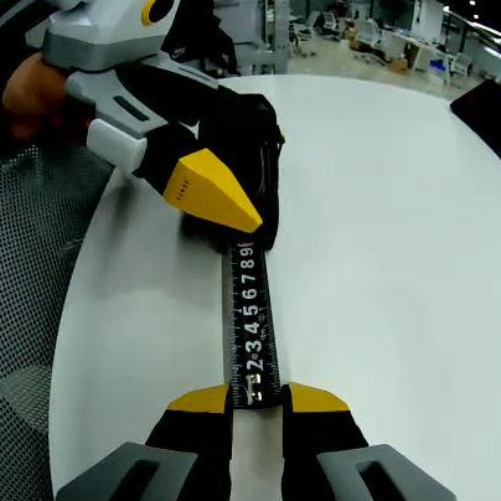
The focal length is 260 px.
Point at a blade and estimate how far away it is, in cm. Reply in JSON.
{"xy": [249, 316], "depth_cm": 13.2}
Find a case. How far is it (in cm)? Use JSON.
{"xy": [244, 164], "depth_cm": 14.4}
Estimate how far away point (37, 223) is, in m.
0.168
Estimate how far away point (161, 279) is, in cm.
16.7
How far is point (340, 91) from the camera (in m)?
0.363
